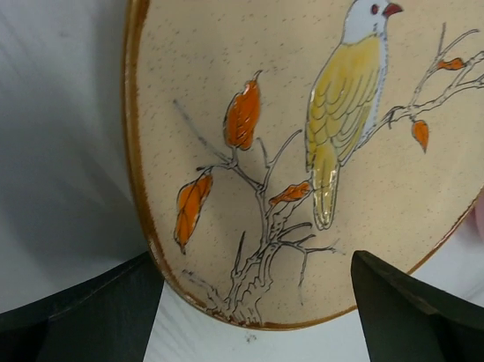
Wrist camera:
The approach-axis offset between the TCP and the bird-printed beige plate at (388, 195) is 47 mm.
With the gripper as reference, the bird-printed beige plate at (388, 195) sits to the right.
